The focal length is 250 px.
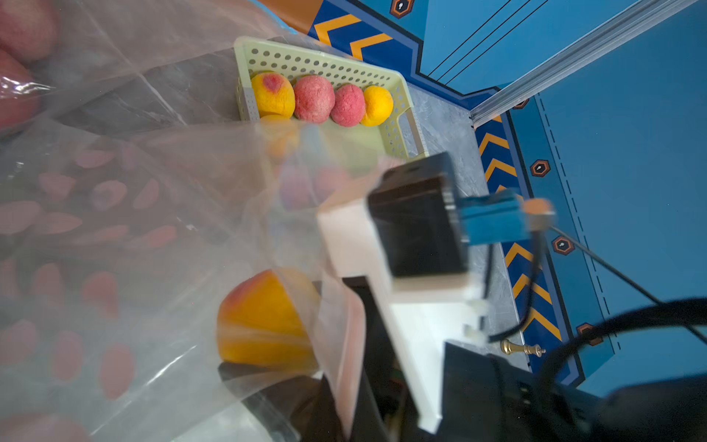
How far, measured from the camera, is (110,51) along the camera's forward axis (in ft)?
0.936

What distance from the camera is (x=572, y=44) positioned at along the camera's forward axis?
58.6 centimetres

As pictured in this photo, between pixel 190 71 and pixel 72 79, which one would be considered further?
pixel 190 71

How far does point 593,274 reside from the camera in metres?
0.580

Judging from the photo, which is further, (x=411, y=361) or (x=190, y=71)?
(x=190, y=71)

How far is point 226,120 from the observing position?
0.340 meters

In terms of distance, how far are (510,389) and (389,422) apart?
59 millimetres

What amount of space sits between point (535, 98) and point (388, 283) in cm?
85.2

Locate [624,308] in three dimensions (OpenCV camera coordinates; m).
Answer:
(0.610, 0.187, 0.541)

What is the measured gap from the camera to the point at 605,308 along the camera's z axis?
0.562 m

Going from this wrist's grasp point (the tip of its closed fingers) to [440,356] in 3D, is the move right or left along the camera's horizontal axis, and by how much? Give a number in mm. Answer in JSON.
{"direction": "right", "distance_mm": 41}

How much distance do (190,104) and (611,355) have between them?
93.2cm

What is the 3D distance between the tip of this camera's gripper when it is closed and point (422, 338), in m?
0.030

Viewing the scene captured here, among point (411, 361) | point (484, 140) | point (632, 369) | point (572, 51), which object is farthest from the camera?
point (484, 140)

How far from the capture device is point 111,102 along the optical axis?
0.274 metres

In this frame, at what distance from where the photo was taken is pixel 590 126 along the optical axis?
588 millimetres

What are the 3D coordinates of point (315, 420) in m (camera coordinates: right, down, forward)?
(-0.008, 0.048, 0.062)

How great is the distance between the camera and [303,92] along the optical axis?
35.4 centimetres

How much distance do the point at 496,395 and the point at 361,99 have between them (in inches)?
15.57

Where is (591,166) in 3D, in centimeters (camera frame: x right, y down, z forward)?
(58.1, -11.1, 58.6)

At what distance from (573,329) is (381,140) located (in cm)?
64.3

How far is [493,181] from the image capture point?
0.767 m

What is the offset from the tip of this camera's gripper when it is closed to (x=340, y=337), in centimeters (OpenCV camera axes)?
(-0.2, -1.1, -0.9)

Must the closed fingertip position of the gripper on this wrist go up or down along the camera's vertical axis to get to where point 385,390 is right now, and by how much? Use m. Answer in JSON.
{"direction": "down", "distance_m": 0.018}

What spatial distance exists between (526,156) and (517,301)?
0.381 metres

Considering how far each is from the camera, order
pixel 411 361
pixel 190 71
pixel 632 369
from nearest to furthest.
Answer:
pixel 411 361 → pixel 190 71 → pixel 632 369

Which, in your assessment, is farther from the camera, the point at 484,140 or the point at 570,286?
the point at 484,140
